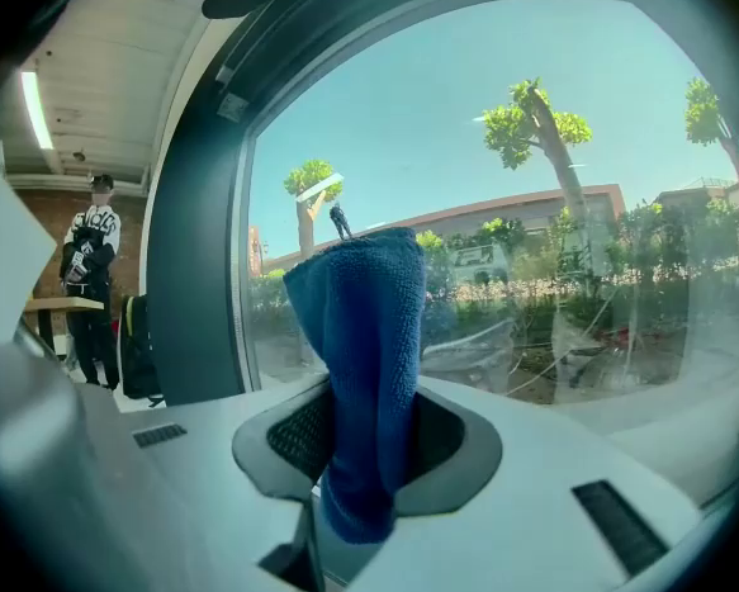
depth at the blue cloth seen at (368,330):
7.9 centimetres
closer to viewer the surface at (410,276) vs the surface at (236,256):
The surface at (410,276)
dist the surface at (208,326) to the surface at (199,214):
16.4 centimetres
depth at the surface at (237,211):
25.6 centimetres
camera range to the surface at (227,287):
25.2 centimetres
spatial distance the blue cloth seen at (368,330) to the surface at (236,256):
28.4 centimetres
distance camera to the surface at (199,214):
21.1 centimetres
